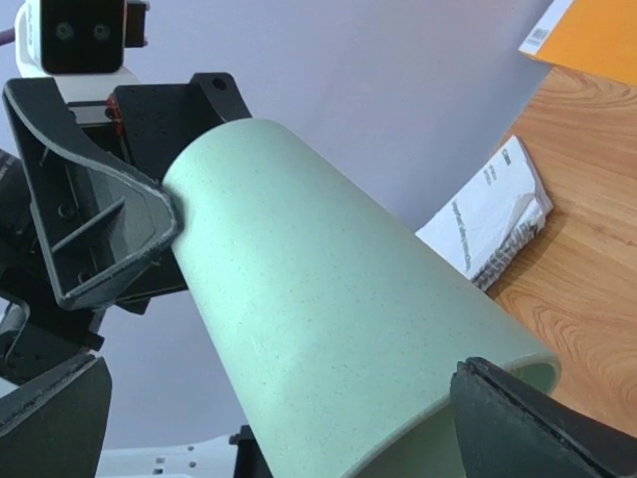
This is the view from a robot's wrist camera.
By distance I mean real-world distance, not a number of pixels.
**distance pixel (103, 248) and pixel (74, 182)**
36mm

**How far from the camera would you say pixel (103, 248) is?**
264mm

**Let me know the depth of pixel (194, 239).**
217mm

